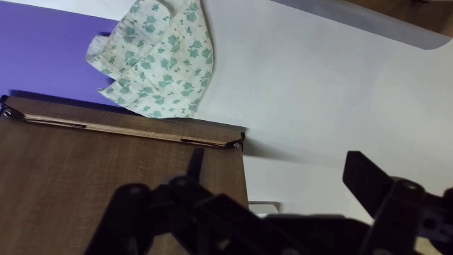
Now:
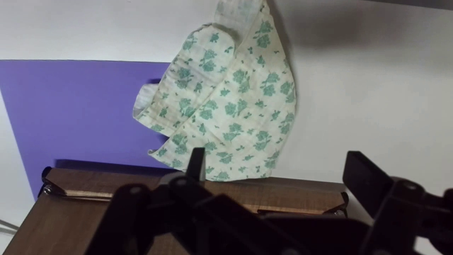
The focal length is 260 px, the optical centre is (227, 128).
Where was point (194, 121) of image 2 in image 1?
[136, 69]
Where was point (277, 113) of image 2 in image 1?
[199, 71]
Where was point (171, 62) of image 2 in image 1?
[120, 21]
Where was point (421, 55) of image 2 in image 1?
[297, 42]
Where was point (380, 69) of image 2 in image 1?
[271, 48]
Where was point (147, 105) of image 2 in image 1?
[98, 53]
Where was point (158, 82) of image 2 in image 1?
[108, 35]
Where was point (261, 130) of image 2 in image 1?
[186, 82]
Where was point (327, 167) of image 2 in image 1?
[233, 114]
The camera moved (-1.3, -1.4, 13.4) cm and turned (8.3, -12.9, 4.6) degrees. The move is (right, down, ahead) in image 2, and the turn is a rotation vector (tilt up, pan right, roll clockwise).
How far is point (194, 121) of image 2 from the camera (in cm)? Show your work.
In image 1: (136, 69)
Lens distortion: small
With the camera's turn undone = (136, 69) rotated by (-8.3, 12.9, -4.6) degrees = (196, 114)
Disparity in y = 114 − 121 = -7 px, too small to triangulate
Depth ≈ 30.9 cm
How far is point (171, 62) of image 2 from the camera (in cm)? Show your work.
In image 1: (120, 21)
Lens distortion: small
With the camera's turn undone = (120, 21) rotated by (-8.3, 12.9, -4.6) degrees = (181, 74)
Disparity in y = 74 − 62 = 12 px
Pixels from centre = 74 − 128 = -54 px
Depth = (focal length × move down − pixels from centre × move ahead) / disparity = (260 × (-1.4) − (-54) × 13.4) / 12 = (-364 − (-723.6)) / 12 = 359.6 / 12 = 30.0 cm
